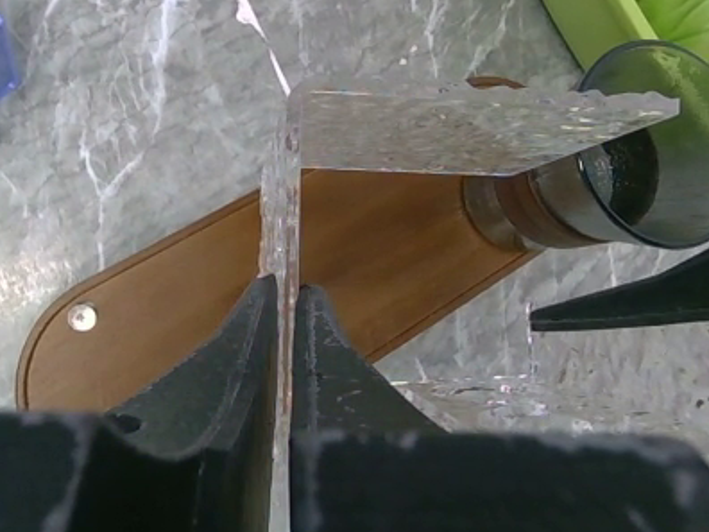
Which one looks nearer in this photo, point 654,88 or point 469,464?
point 469,464

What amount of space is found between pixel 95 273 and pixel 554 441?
1.057 feet

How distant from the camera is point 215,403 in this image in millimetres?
84

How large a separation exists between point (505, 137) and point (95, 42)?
0.230 meters

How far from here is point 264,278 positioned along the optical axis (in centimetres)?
14.6

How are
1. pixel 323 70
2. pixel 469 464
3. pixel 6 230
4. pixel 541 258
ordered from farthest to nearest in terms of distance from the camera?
pixel 541 258 → pixel 323 70 → pixel 6 230 → pixel 469 464

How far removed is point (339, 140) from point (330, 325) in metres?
0.086

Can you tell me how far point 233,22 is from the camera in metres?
0.357

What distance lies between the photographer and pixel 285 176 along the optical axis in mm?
155

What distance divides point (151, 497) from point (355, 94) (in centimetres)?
12.1

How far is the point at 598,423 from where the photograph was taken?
204 millimetres

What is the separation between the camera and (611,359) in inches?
8.24

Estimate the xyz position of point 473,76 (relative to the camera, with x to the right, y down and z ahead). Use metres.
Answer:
(0.069, -0.110, 0.402)

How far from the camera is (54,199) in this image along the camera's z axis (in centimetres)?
32.4

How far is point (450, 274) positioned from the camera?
0.362 m

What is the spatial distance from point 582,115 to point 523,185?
130mm

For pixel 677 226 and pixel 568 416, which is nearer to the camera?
pixel 568 416

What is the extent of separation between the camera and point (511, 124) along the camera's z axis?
18.4 cm

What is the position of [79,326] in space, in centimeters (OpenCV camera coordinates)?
(-11.9, 2.6, 29.9)

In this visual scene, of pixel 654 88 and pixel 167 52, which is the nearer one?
pixel 654 88

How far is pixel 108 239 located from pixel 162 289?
4.4 cm

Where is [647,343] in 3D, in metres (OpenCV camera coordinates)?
(0.079, 0.021, 0.195)

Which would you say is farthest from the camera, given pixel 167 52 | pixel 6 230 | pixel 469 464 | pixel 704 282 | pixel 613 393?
pixel 167 52
